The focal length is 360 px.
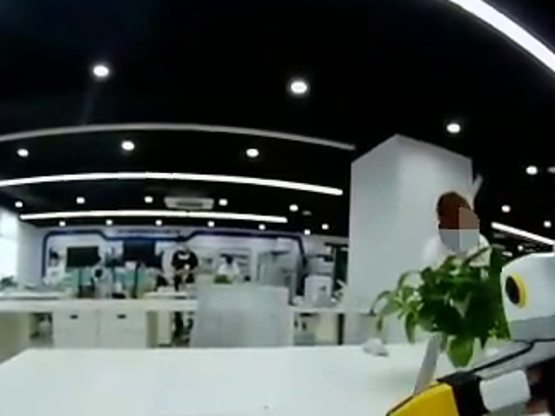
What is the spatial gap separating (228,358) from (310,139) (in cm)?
349.7

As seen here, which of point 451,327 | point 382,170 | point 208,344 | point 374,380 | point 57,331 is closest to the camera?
point 451,327

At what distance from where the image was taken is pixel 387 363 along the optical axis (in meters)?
0.95

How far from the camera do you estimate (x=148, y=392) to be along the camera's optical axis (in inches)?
24.14

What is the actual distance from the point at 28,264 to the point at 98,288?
1584mm

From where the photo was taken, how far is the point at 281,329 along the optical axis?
1752 mm

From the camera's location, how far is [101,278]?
4.92 meters

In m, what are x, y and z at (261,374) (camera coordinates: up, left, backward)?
(-0.397, 0.043, -0.804)

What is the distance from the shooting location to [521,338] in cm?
22.8

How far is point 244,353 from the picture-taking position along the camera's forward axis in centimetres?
104.8

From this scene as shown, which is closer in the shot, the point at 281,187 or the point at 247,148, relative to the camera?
the point at 247,148

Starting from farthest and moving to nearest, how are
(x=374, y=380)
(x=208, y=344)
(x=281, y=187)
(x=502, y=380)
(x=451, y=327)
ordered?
(x=281, y=187)
(x=208, y=344)
(x=374, y=380)
(x=451, y=327)
(x=502, y=380)

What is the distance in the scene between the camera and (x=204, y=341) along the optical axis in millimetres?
1647

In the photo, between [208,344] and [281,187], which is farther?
[281,187]

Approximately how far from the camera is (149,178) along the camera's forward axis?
5083 millimetres

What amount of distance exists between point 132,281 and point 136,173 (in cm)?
156.5

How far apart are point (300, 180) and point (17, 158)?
4047mm

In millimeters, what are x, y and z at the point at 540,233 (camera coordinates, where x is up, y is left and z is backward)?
(-91, -4004, -4537)

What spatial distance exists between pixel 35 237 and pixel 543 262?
6650 millimetres

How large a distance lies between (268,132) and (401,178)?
1.57 m

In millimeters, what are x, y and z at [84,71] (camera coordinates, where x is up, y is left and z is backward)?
(1367, 1692, -2788)

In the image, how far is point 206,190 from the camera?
17.026 ft
